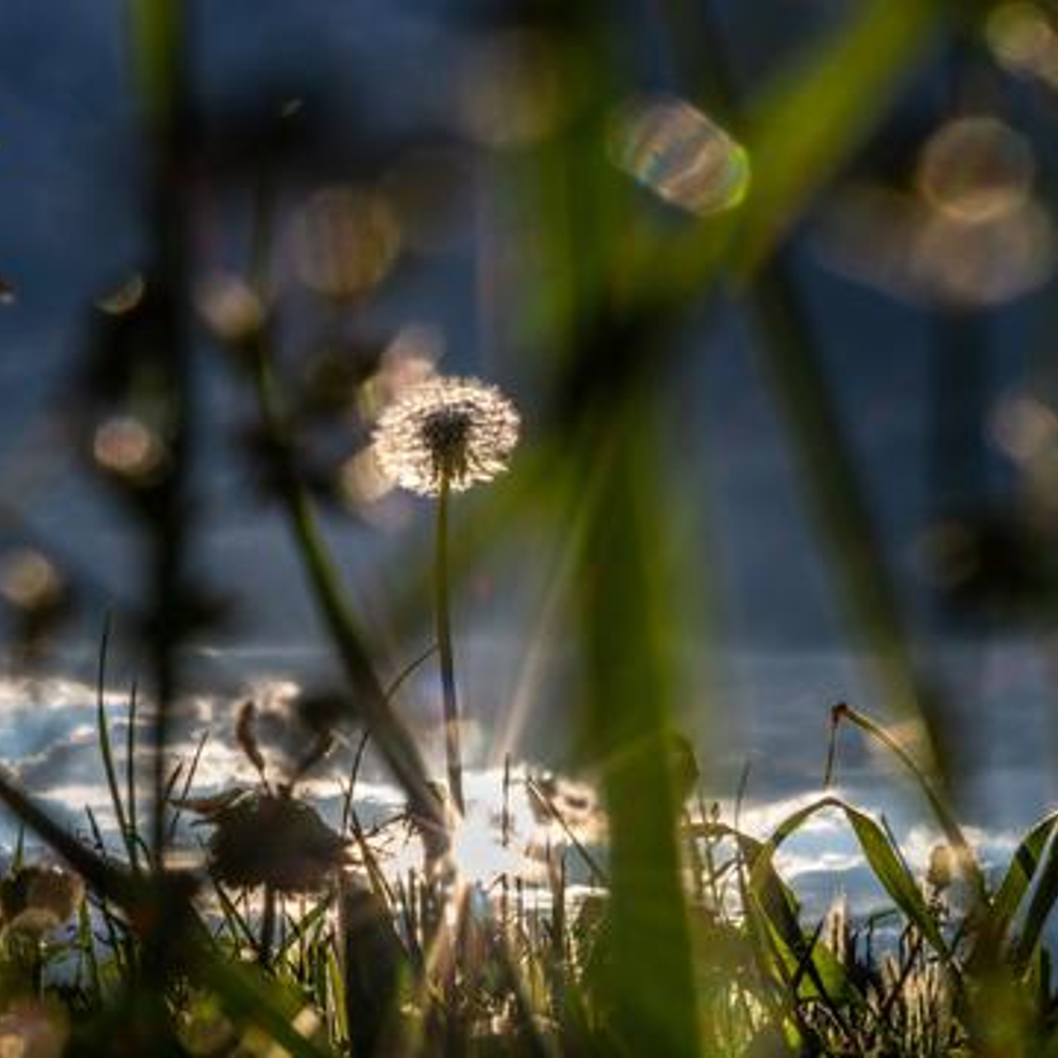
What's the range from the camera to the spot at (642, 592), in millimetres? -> About 454 millimetres
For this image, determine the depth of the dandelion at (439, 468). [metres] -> About 0.823 metres
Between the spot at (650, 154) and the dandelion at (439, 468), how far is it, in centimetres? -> About 38.0 centimetres
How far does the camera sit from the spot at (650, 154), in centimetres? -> About 44.7 centimetres
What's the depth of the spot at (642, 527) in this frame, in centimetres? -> About 45.7 centimetres
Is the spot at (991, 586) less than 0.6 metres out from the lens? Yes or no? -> Yes
